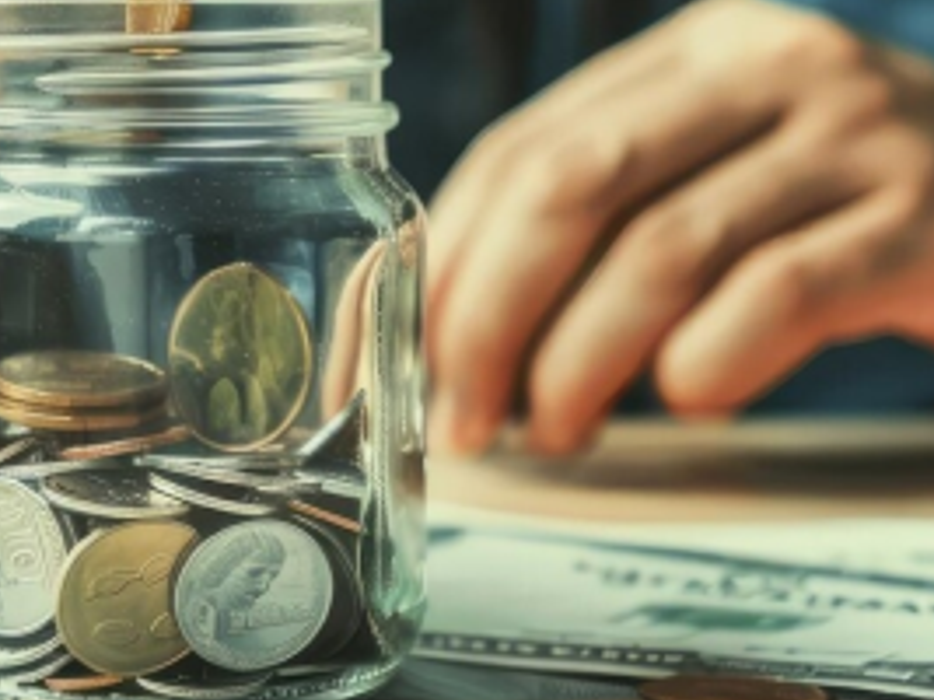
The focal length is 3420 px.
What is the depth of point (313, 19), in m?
0.439
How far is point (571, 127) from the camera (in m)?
0.625
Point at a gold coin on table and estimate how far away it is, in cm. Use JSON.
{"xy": [736, 698], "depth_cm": 44.0}
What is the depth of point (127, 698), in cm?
42.4
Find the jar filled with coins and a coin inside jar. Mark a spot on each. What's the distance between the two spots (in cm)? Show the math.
Jar filled with coins: pixel (166, 355), depth: about 43.8 cm
Coin inside jar: pixel (239, 358), depth: about 43.7 cm
Offset in the image plane: about 0.9 cm
Depth offset = 43.8 - 43.7 = 0.1 cm
Distance = sqrt(offset in the image plane^2 + depth offset^2) = sqrt(0.9^2 + 0.1^2) = 0.9 cm
